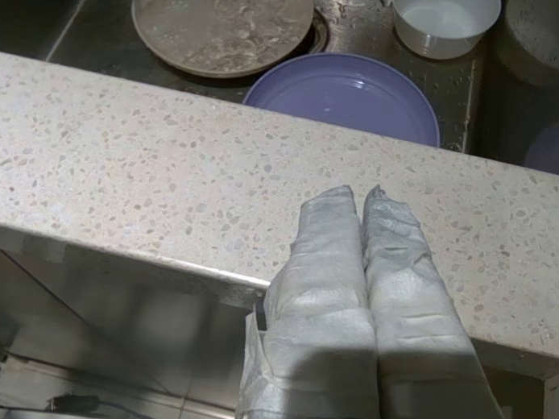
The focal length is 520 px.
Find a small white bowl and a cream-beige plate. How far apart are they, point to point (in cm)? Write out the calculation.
Small white bowl: pixel (445, 6), depth ≈ 59.9 cm
Cream-beige plate: pixel (224, 10), depth ≈ 58.9 cm
Offset in the image plane ≈ 25.4 cm
Depth offset = 59.9 - 58.9 = 1.0 cm
Total distance = √(offset in the image plane² + depth offset²) = √(25.4² + 1.0²) = 25.4 cm
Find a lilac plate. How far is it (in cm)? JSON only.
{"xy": [345, 98], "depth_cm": 55.0}
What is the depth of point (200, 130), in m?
0.27
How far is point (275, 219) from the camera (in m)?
0.25
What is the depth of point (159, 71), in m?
0.57
